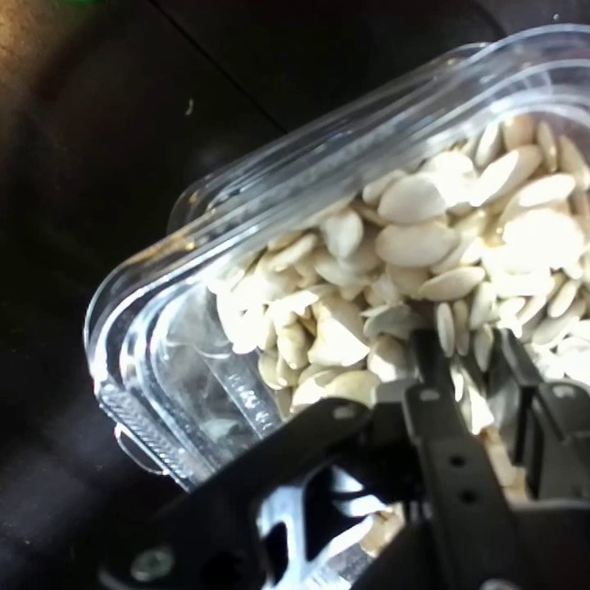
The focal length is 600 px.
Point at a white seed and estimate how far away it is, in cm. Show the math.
Location: (414, 247)
Edge pixels: (376, 250), (458, 240)
Size in the image = √((458 - 376)² + (250 - 240)²) = 83 px
True size ≈ 2.0 cm
Distance from the camera = focal length · true size / size in the image = 600 · 2.0 / 83 = 14.5 cm
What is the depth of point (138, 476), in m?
0.243
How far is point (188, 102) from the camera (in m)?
0.177
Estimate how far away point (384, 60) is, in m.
0.175
